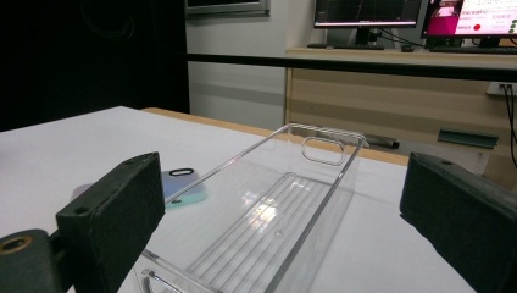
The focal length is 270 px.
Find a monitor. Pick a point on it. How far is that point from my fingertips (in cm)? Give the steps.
Where the fingertips would meet: at (278, 161), depth ≈ 11.2 cm
Monitor: at (361, 15), depth ≈ 154.1 cm
Forward = object depth - fingertip depth = 154.1 - 11.2 = 142.9 cm
Right of the fingertips ≈ 59.7 cm
Down from the fingertips ≈ -77.1 cm
Straight-line distance = √(forward² + right² + down²) = √(142.9² + 59.7² + (-77.1)²) = 173.0 cm
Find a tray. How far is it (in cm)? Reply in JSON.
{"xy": [243, 242], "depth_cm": 24.6}
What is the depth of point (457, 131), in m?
1.177
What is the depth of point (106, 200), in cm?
6.4
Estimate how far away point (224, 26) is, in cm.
154.4
